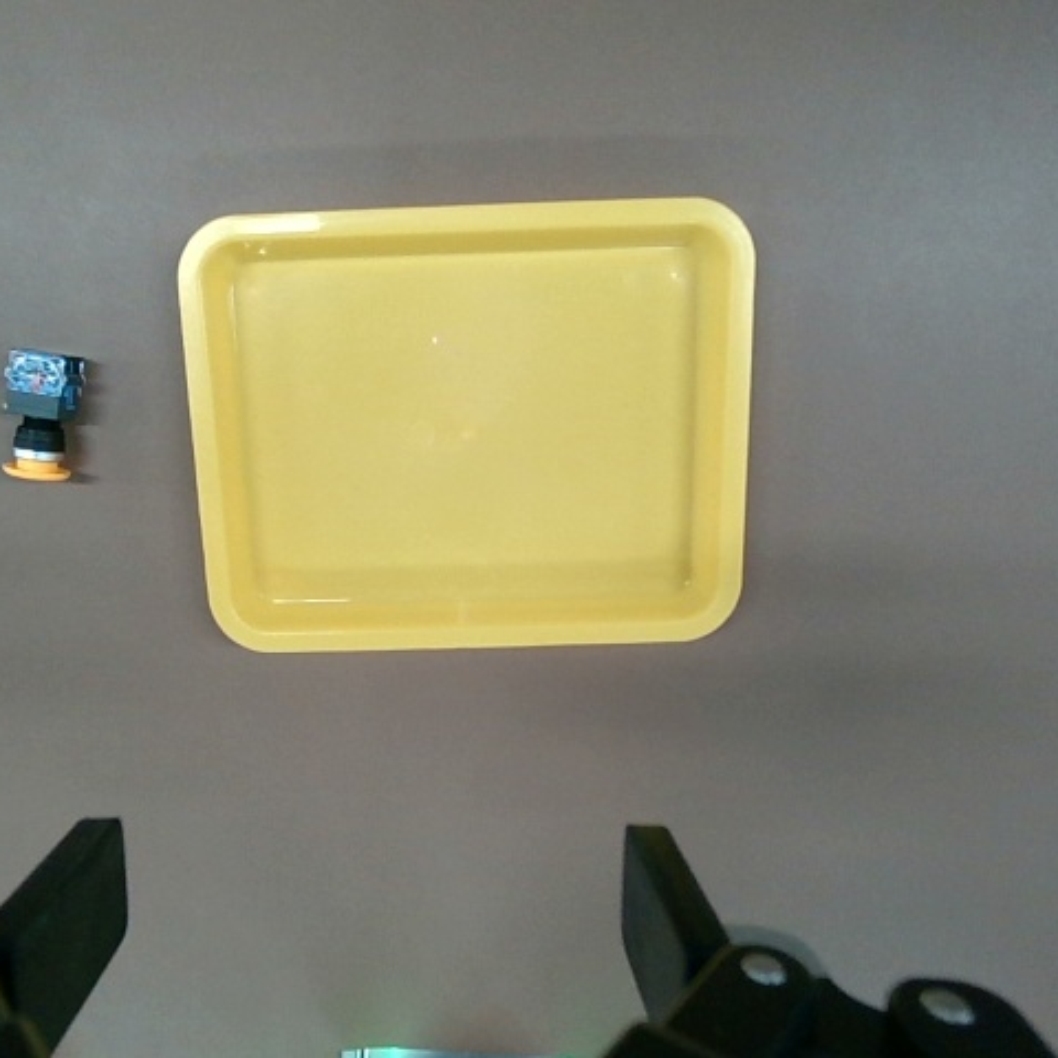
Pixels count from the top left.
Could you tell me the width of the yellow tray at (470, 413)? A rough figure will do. 33 centimetres.
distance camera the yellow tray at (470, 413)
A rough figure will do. 53 centimetres.
